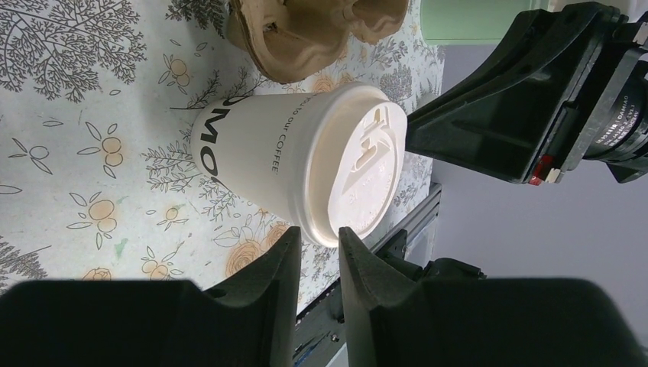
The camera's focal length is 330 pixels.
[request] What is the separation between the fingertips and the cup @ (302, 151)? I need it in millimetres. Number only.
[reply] 36
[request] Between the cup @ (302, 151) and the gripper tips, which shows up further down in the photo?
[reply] the gripper tips
